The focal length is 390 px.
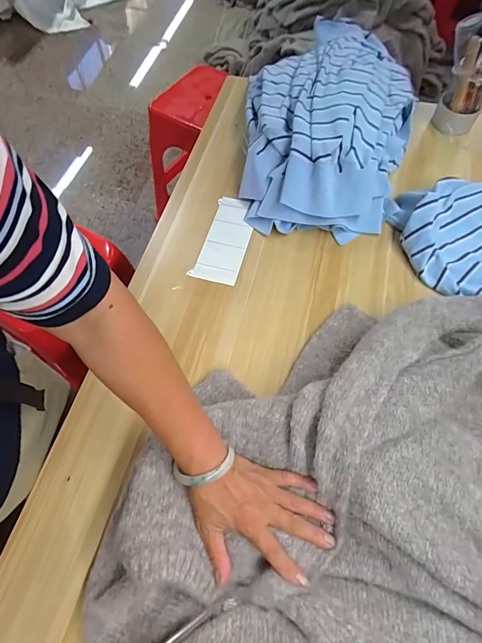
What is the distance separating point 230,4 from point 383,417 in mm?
2550

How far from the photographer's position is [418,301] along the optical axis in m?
0.557

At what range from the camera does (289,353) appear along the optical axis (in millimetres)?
602

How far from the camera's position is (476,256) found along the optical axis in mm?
643

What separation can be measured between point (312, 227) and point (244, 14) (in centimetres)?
222.1

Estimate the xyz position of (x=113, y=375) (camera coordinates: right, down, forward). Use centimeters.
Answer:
(-12.5, 5.2, 37.9)

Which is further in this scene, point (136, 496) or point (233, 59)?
point (233, 59)

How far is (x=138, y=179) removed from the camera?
1.742 m

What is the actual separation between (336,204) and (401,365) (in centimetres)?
30.4

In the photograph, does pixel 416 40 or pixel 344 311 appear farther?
pixel 416 40

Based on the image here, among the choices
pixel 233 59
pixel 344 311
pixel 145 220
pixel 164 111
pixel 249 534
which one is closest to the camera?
pixel 249 534

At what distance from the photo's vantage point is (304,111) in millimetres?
680

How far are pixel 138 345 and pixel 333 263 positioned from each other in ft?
1.320

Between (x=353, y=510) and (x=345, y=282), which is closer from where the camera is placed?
(x=353, y=510)

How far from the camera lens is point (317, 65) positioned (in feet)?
2.381

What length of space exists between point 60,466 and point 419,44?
210.5 cm

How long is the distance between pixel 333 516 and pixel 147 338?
0.286 meters

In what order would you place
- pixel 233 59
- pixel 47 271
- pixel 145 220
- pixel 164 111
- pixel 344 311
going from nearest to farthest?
1. pixel 47 271
2. pixel 344 311
3. pixel 164 111
4. pixel 145 220
5. pixel 233 59

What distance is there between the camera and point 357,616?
14.44 inches

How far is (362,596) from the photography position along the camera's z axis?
15.34 inches

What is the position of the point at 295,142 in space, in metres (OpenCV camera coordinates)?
(0.092, -0.302, 0.655)

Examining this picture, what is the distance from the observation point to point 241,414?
474 millimetres

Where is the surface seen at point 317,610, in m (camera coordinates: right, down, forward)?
(0.073, 0.277, 0.371)
